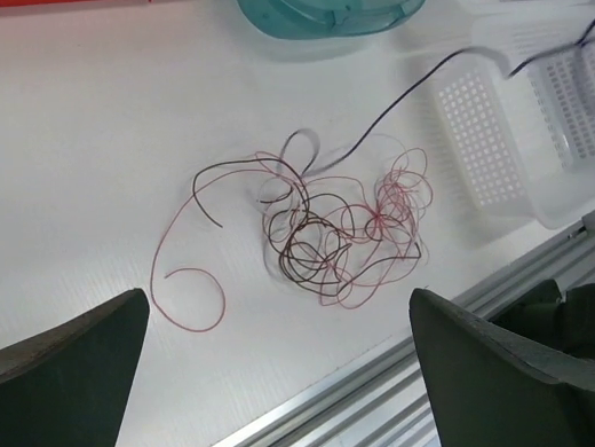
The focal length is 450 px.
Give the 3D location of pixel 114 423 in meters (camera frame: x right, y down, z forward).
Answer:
(-0.051, 0.055, 0.117)

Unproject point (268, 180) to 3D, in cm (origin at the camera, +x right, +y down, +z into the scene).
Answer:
(-3.4, -4.5, 48.7)

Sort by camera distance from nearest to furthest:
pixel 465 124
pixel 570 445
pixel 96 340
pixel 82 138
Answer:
pixel 570 445, pixel 96 340, pixel 82 138, pixel 465 124

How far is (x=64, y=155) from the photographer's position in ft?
1.28

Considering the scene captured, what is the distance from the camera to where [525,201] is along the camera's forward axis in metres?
0.54

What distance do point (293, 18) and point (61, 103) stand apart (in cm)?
23.5

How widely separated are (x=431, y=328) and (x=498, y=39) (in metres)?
0.60

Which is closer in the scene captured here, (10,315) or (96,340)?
(96,340)

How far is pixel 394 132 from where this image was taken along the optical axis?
59.3 cm

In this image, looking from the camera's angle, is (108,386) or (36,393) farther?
(108,386)

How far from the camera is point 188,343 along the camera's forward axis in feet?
1.34

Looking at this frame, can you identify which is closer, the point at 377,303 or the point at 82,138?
the point at 82,138

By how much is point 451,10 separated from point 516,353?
554 mm

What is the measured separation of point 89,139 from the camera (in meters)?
0.41

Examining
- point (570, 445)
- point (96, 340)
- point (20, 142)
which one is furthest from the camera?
point (20, 142)

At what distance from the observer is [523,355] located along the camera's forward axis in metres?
0.09

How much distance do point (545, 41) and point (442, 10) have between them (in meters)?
0.27

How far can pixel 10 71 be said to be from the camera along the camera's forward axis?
385mm

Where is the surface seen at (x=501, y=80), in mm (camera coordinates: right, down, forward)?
(319, -223, 727)

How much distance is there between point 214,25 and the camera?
0.49 m

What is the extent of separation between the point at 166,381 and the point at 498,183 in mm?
460

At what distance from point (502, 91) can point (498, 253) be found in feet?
0.87

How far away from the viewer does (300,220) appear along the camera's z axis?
0.50 meters
